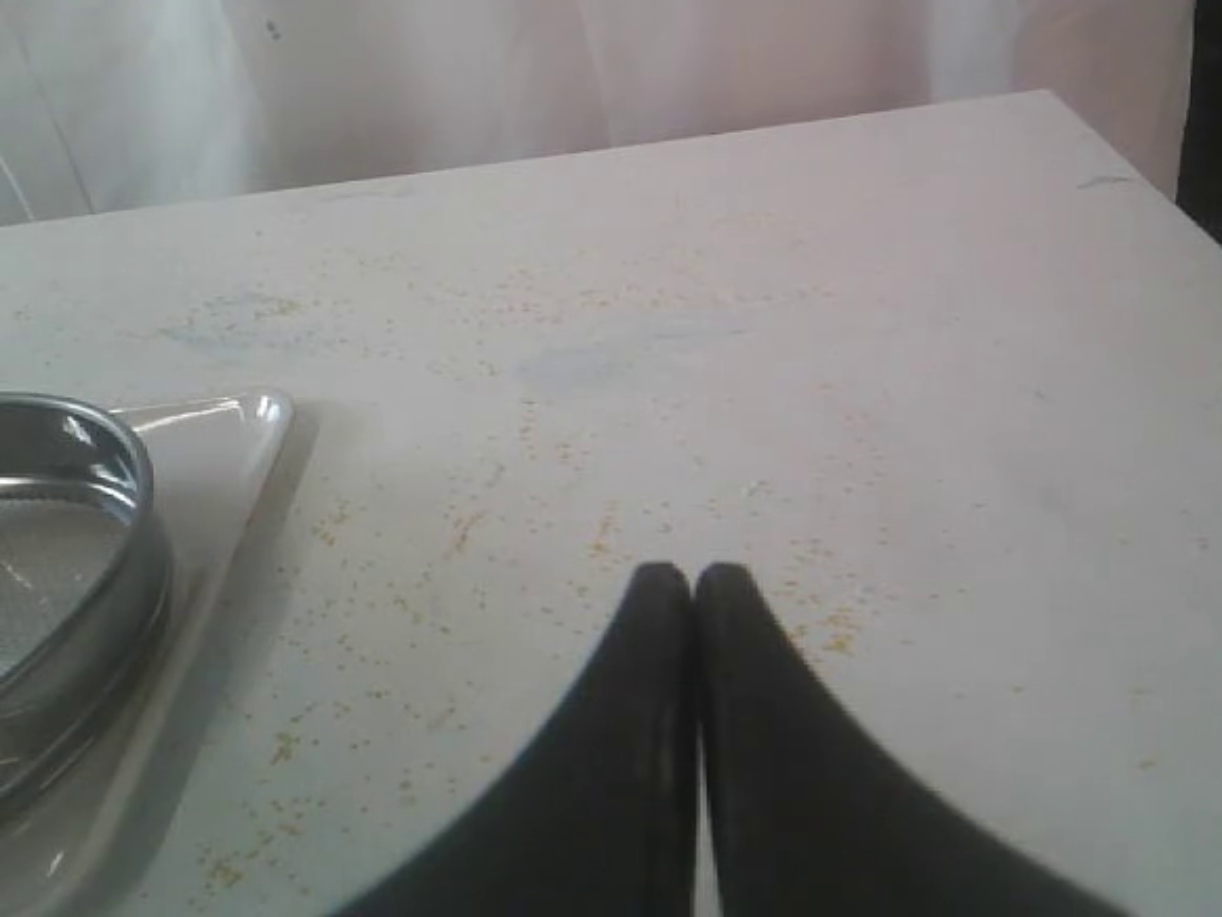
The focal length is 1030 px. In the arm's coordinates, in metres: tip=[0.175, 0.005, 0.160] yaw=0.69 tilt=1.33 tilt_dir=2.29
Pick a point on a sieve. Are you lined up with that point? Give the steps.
Sieve: pixel (74, 541)
Spot straight below the gripper: below the picture
Gap right in the picture ≈ -0.244 m
Gap up in the picture ≈ 0.215 m
Picture right, in the arm's axes = (cos(yaw), sin(yaw)) = (cos(0.69), sin(0.69)) = (0.771, 0.637)
Picture up, in the arm's axes = (-sin(yaw), cos(yaw)) = (-0.637, 0.771)
Move = gap right · picture right + gap up · picture up = -0.244 · (0.771, 0.637) + 0.215 · (-0.637, 0.771) = (-0.325, 0.010) m
New position = tip + move = (0.175, 0.005) + (-0.325, 0.010) = (-0.150, 0.015) m
Distance to move = √((-0.325)² + 0.010²) = 0.325 m
Lined up (within 0.02 m)? 0.325 ≥ 0.02, so no
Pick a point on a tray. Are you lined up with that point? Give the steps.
Tray: pixel (238, 436)
Spot straight below the gripper: below the picture
Gap right in the picture ≈ -0.205 m
Gap up in the picture ≈ 0.282 m
Picture right, in the arm's axes = (cos(yaw), sin(yaw)) = (cos(0.69), sin(0.69)) = (0.771, 0.637)
Picture up, in the arm's axes = (-sin(yaw), cos(yaw)) = (-0.637, 0.771)
Move = gap right · picture right + gap up · picture up = -0.205 · (0.771, 0.637) + 0.282 · (-0.637, 0.771) = (-0.338, 0.087) m
New position = tip + move = (0.175, 0.005) + (-0.338, 0.087) = (-0.163, 0.092) m
Distance to move = √((-0.338)² + 0.087²) = 0.349 m
Lined up (within 0.02 m)? 0.349 ≥ 0.02, so no
